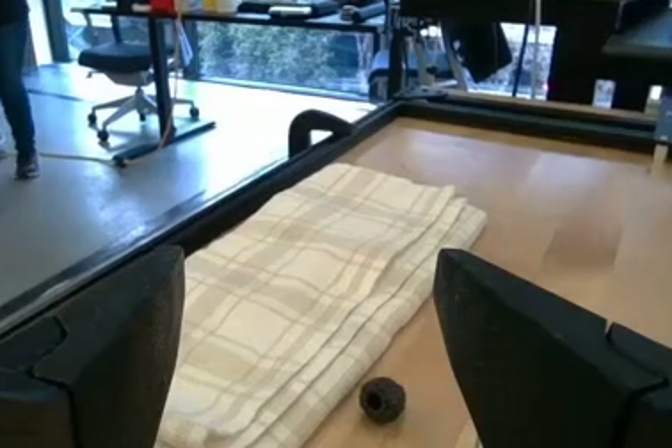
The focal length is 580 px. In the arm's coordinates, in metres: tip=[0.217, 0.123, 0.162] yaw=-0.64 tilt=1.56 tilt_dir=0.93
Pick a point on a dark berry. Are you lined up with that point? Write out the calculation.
Dark berry: at (383, 400)
Spot straight below the gripper: below the image
Gap right in the image: about 0.050 m
Gap up in the image: about 0.139 m
Image right, in the arm's axes = (cos(yaw), sin(yaw)) = (cos(-0.64), sin(-0.64)) = (0.802, -0.597)
Image up, in the arm's axes = (-sin(yaw), cos(yaw)) = (0.597, 0.802)
Move = gap right * image right + gap up * image up = 0.050 * (0.802, -0.597) + 0.139 * (0.597, 0.802) = (0.123, 0.082) m
Target = tip + move = (0.217, 0.123) + (0.123, 0.082) = (0.340, 0.205) m
Distance to move = sqrt(0.123^2 + 0.082^2) = 0.148 m
Lined up (within 0.02 m)? 0.148 >= 0.02, so no
